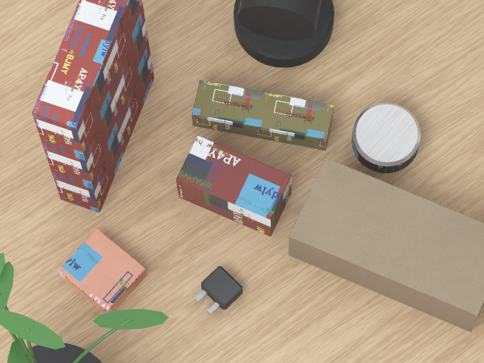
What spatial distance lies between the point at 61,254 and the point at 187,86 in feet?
0.89

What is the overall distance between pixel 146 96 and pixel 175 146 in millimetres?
76

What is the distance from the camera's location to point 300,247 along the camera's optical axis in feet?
7.56

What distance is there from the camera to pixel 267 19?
2327 mm

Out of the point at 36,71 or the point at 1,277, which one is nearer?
the point at 1,277

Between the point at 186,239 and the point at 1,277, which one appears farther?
the point at 186,239

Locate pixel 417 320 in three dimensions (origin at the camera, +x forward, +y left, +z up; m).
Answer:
(2.329, -0.214, -0.170)

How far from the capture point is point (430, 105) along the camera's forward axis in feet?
7.94

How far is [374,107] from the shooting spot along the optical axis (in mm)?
2383

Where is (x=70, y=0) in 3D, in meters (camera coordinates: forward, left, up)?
(2.476, 0.223, 0.235)

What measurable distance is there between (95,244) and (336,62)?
0.39 metres

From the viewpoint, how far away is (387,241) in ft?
7.48

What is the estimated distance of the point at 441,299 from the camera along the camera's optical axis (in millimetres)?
2255

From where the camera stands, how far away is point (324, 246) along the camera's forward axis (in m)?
2.28

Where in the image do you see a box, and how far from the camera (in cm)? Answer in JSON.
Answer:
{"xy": [94, 97], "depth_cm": 213.6}

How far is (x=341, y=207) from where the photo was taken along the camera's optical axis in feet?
7.53

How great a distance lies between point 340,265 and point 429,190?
168 millimetres

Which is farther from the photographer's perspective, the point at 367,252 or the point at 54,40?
the point at 54,40
